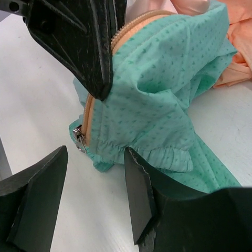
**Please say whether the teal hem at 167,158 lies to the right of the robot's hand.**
yes

